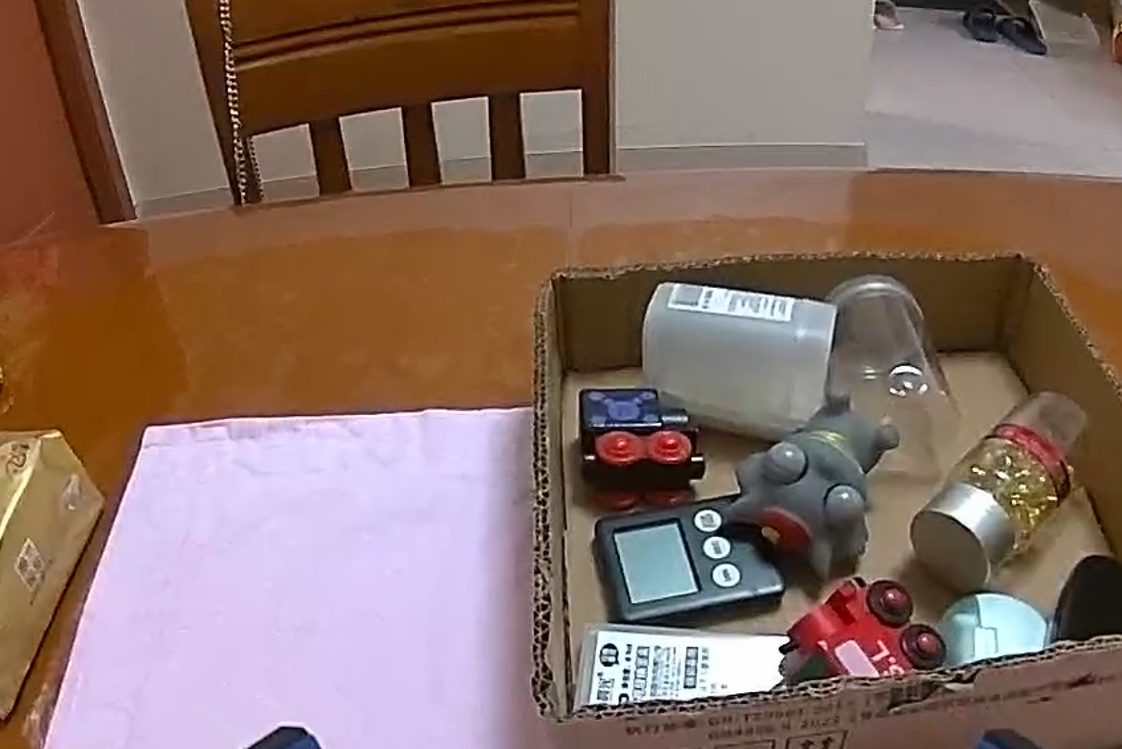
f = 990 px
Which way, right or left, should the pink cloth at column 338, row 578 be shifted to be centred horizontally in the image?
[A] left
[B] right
[B]
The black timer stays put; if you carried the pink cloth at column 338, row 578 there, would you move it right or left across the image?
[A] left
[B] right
[B]
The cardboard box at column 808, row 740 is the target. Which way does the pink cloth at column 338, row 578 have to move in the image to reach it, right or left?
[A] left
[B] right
[B]
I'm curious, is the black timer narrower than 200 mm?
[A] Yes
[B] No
[A]
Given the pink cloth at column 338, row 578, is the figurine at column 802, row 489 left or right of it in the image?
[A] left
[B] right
[B]
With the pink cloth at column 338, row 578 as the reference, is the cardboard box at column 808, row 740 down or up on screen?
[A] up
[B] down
[B]
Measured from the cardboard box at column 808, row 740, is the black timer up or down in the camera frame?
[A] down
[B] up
[B]
